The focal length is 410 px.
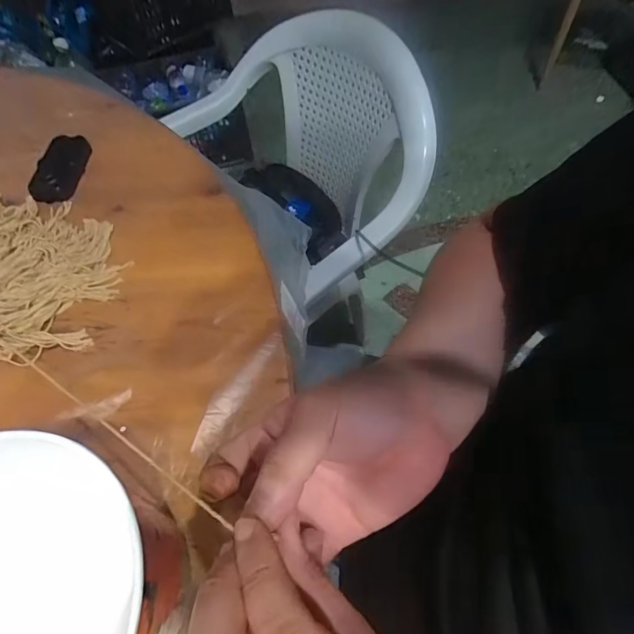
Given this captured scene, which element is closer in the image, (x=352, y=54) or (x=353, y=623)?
(x=353, y=623)

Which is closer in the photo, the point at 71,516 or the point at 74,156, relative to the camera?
the point at 71,516

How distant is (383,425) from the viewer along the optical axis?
0.717 feet

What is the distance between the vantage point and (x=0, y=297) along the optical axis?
0.399m

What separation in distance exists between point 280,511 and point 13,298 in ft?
1.204

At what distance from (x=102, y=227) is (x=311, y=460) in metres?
0.409

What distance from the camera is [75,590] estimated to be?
19.6 centimetres

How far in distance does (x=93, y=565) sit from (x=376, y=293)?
119.4 centimetres

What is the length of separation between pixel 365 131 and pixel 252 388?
578 mm

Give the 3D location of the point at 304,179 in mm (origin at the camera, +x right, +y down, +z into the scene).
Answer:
(-28, -307, 922)

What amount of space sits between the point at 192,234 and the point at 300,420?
1.094ft

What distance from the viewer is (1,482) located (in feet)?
0.729

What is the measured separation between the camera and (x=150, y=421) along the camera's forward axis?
0.368m

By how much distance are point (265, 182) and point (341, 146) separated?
21.5 centimetres

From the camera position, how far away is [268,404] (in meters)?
0.373

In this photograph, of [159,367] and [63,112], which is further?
[63,112]

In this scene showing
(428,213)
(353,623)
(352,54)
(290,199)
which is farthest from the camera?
(428,213)

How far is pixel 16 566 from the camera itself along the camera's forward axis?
0.670ft

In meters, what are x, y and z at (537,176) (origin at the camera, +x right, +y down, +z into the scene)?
(0.861, -0.549, 1.615)

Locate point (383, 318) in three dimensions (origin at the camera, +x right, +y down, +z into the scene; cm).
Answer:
(21.0, 0.6, 131.1)

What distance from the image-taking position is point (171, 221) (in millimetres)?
487

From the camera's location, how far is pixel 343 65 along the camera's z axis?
0.750 meters

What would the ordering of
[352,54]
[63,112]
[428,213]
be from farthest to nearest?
1. [428,213]
2. [352,54]
3. [63,112]
